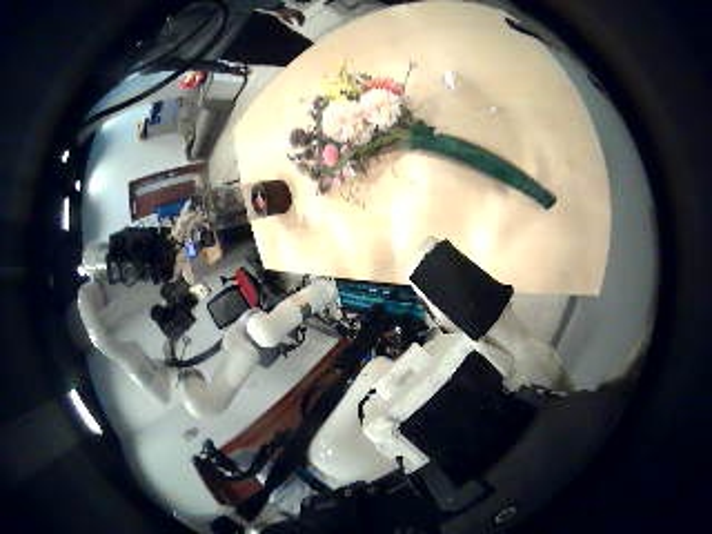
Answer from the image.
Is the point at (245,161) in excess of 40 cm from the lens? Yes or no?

yes

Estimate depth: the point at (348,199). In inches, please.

approximately 15.7 in

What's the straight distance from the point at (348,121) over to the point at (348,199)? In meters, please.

approximately 0.182 m

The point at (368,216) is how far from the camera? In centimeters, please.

approximately 38.7 cm

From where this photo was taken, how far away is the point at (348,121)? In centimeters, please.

approximately 29.8 cm

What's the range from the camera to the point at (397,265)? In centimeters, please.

approximately 39.5 cm

